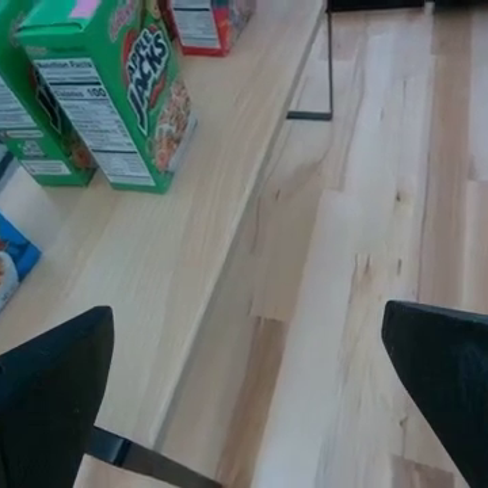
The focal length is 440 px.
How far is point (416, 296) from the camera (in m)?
0.370
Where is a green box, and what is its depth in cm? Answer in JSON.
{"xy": [95, 41], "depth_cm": 21.2}
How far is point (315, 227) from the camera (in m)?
0.433
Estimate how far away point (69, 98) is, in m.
0.244
